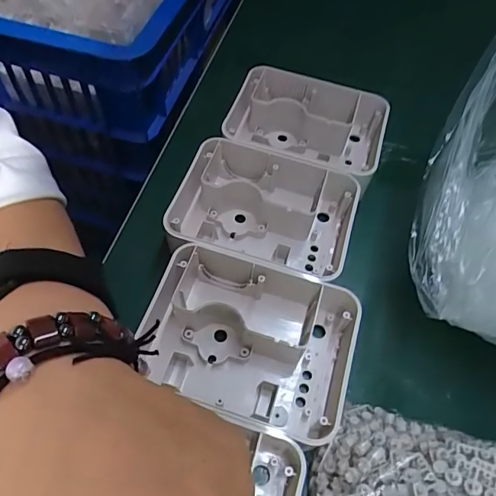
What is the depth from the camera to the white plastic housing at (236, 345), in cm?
28.6
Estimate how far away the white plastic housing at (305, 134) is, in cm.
37.6
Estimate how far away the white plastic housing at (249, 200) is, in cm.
33.1
